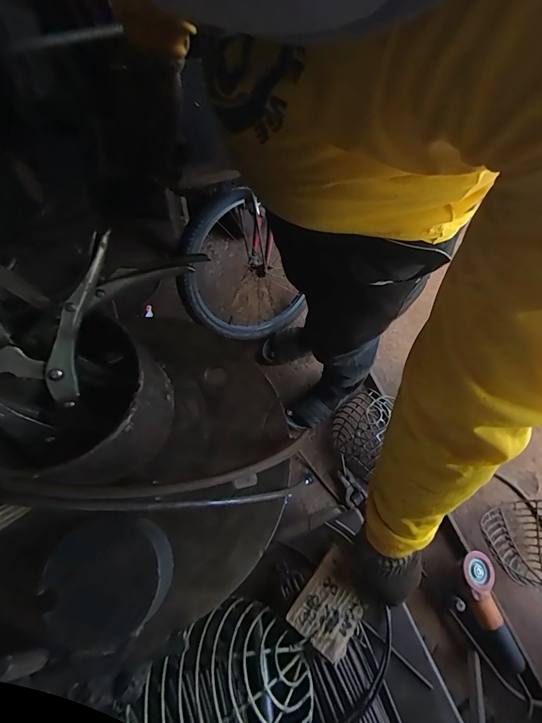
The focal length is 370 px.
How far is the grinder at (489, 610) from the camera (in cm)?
94.5
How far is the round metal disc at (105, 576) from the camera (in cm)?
24.2
